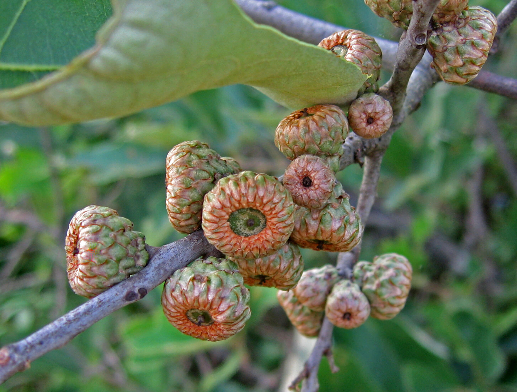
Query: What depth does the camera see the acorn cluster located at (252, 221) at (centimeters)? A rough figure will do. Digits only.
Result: 11
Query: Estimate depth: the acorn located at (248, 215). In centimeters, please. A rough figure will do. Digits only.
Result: 11
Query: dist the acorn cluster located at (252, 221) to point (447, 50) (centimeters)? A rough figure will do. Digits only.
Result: 4
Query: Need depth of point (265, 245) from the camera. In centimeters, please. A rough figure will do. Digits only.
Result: 11
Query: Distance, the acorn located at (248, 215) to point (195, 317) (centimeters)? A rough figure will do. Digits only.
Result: 2
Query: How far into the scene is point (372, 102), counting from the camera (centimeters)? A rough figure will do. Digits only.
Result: 11
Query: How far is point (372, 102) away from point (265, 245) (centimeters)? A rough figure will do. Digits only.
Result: 3
